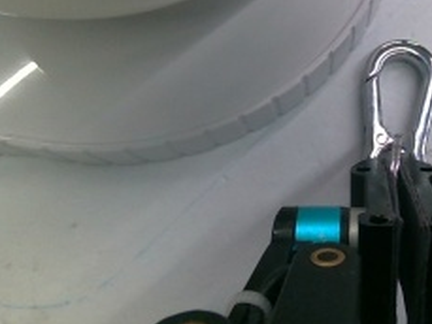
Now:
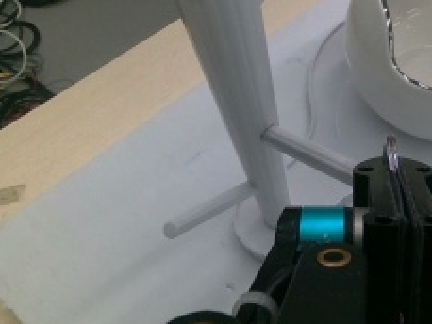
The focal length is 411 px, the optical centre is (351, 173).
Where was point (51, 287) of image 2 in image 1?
out of view
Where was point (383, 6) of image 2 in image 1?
out of view
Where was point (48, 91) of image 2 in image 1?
out of view
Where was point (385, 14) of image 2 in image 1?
out of view
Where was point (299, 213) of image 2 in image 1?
on the gripper
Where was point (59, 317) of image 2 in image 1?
out of view
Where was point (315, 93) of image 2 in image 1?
out of view
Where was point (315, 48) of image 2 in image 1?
out of view
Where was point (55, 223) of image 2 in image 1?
out of view
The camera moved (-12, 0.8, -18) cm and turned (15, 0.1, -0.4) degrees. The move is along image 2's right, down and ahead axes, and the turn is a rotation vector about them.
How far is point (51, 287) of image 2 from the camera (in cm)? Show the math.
Same point in image 1: out of view, so can't triangulate
Estimated depth ≈ 24.4 cm
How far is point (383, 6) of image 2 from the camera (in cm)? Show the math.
Same point in image 1: out of view, so can't triangulate
Estimated depth ≈ 21.9 cm
